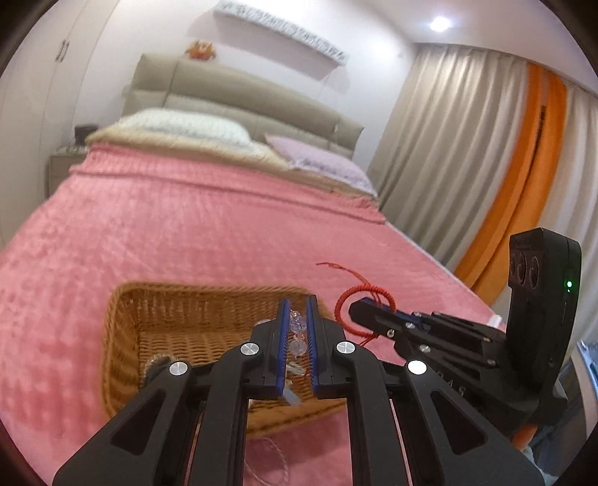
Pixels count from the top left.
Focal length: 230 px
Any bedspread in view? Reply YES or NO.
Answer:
YES
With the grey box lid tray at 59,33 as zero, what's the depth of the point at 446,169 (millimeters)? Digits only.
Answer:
Not visible
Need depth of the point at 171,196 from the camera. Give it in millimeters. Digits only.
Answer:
596
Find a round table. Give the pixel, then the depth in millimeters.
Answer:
Round table not found
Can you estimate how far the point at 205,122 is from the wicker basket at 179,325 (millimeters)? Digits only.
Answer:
1013
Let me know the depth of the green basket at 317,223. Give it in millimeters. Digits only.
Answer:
Not found
